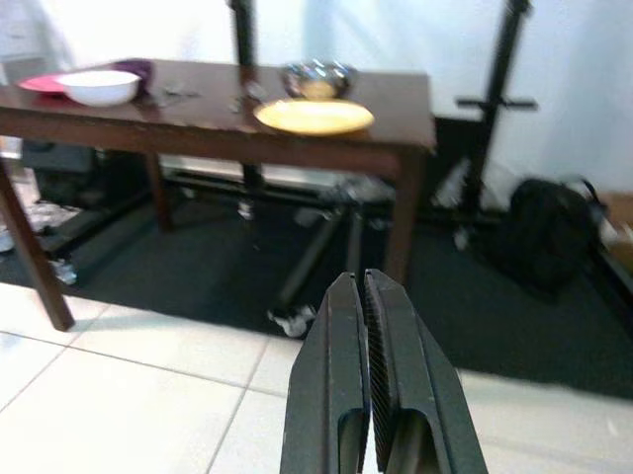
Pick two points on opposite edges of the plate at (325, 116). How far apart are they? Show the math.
Real size ≈ 19.7 cm
Endpoints: (255, 115), (373, 118)
Size in the image = √((373 - 255)² + (118 - 115)²) = 118 px
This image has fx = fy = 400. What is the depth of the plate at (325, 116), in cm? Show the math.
Distance = focal length × real size / size in the image = 400 × 19.7 / 118 = 66.8 cm
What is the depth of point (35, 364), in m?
0.948
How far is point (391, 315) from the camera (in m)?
0.083
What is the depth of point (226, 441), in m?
0.785
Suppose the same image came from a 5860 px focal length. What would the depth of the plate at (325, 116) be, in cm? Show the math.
Distance = focal length × real size / size in the image = 5860 × 19.7 / 118 = 978.3 cm
